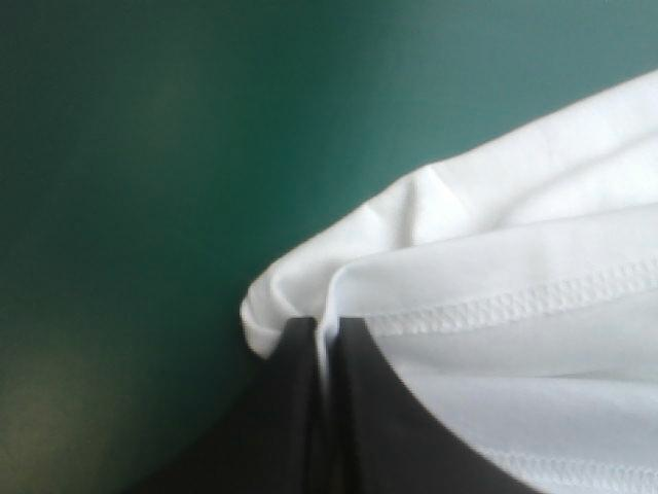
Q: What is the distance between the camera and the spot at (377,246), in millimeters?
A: Roughly 121 millimeters from the viewpoint.
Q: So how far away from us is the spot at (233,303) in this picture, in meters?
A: 0.126 meters, roughly.
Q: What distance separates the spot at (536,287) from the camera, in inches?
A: That's 4.7 inches.
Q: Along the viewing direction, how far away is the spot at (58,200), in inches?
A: Somewhere near 5.1 inches.
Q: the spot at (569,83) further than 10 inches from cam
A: no
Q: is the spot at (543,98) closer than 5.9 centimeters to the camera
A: no
